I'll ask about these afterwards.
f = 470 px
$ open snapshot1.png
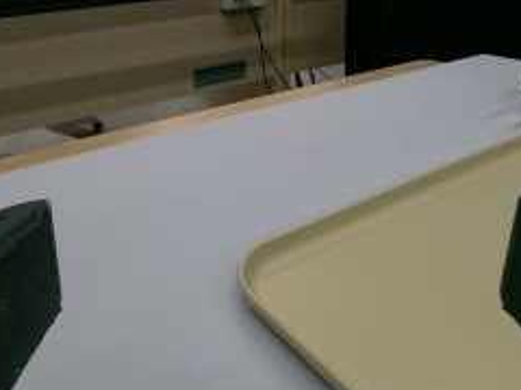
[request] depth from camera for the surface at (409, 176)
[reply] 36.4 cm
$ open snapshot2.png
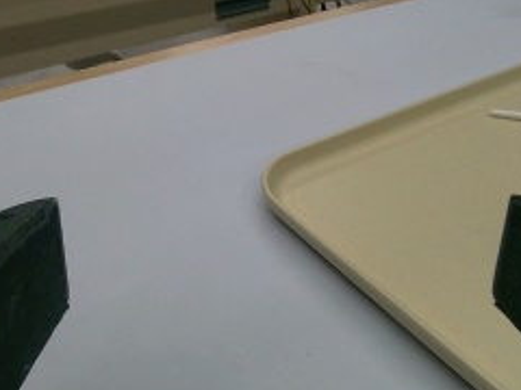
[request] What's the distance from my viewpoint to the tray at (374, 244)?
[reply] 21.5 cm
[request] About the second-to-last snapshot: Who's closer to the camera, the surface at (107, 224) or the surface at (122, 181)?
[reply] the surface at (107, 224)
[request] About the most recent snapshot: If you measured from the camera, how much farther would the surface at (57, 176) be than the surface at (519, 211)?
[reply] 18.2 cm
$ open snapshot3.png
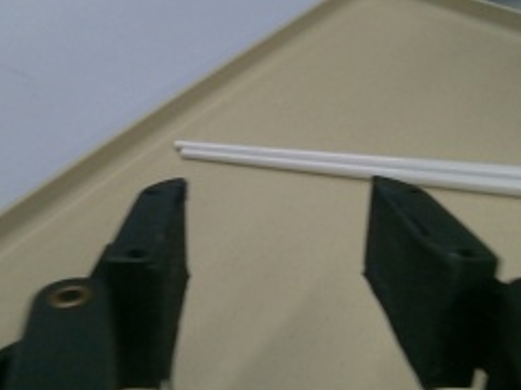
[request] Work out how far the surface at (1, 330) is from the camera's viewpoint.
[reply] 16.1 cm
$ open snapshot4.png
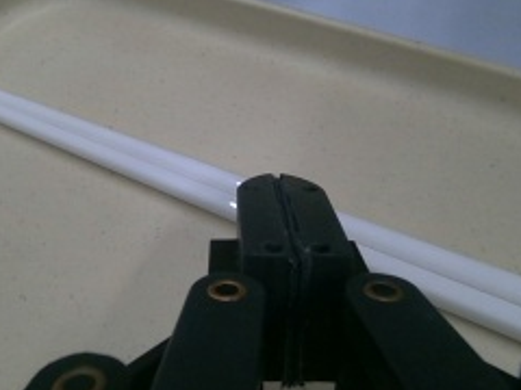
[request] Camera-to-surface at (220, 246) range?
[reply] 8.4 cm
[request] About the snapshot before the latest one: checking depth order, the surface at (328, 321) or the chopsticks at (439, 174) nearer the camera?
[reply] the surface at (328, 321)
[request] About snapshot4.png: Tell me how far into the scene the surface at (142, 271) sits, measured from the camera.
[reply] 10.8 cm
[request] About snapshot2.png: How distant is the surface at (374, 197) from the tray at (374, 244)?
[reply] 3.5 cm
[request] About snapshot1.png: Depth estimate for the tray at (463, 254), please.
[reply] 27.1 cm
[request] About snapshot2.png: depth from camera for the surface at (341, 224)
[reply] 22.7 cm
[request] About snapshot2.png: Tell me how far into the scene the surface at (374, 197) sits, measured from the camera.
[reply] 24.3 cm
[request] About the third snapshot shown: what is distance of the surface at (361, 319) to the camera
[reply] 16.7 cm
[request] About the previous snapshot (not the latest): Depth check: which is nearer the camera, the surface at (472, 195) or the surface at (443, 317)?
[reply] the surface at (443, 317)
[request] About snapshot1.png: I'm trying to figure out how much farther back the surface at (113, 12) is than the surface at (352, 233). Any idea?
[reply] 101.4 cm
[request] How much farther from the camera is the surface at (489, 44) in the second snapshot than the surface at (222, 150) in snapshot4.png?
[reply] 30.4 cm
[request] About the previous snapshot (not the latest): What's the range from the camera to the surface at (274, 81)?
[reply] 25.6 cm
